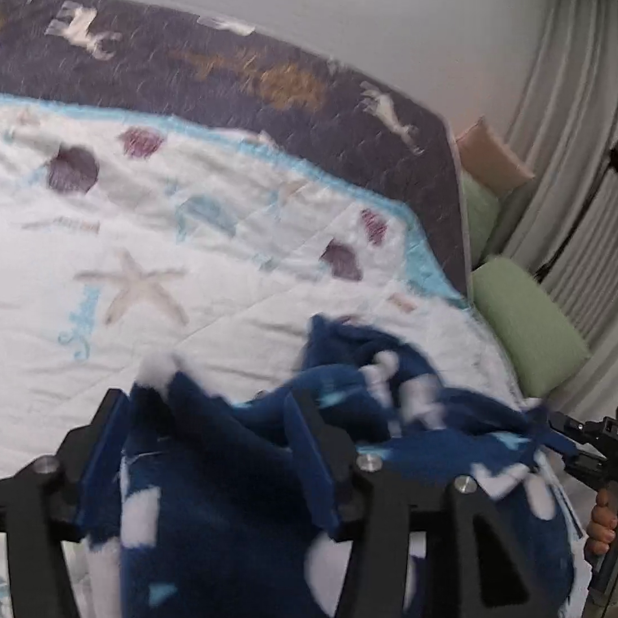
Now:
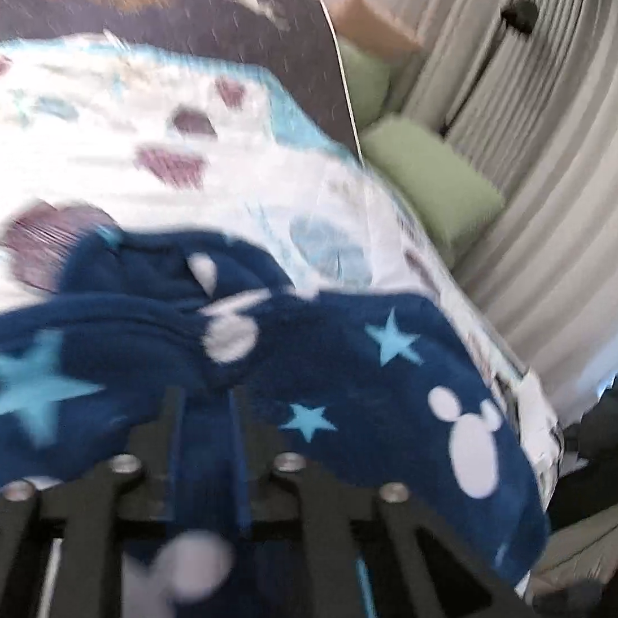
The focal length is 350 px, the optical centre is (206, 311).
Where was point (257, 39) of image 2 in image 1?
[395, 164]
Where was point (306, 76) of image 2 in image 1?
[433, 213]
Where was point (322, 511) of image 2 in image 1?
on the gripper
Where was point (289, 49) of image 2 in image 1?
[419, 182]
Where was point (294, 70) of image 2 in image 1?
[424, 206]
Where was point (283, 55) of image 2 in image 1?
[415, 188]
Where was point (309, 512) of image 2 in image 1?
on the gripper
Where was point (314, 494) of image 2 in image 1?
on the gripper
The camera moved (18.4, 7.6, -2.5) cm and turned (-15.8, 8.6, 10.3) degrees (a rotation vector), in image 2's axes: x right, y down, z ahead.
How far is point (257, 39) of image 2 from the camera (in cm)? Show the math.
In image 1: (395, 164)
Lens distortion: too large to triangulate
Estimated depth ≈ 83.3 cm
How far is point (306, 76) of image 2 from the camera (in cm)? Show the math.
In image 1: (433, 213)
Lens distortion: too large to triangulate
Estimated depth ≈ 90.1 cm
